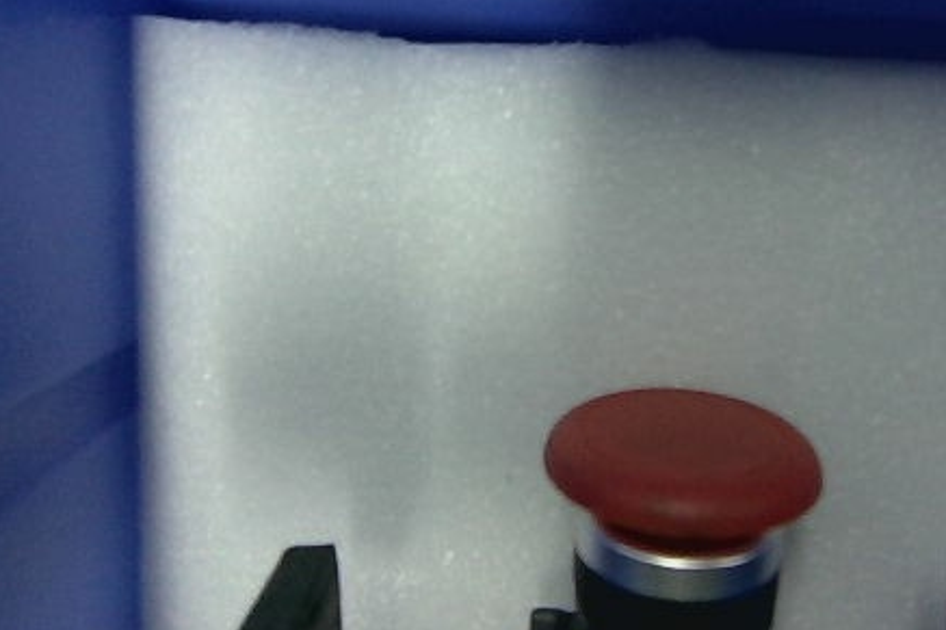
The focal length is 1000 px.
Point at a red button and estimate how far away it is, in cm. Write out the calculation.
Location: (685, 470)
Edges: (548, 471), (819, 471)
Apparent size = 819 - 548 = 271 px
True size ≈ 3.7 cm
Distance = focal length × true size / apparent size = 1000 × 3.7 / 271 = 13.7 cm
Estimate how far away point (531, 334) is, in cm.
16.3
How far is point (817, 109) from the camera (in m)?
0.156
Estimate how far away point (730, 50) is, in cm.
15.6
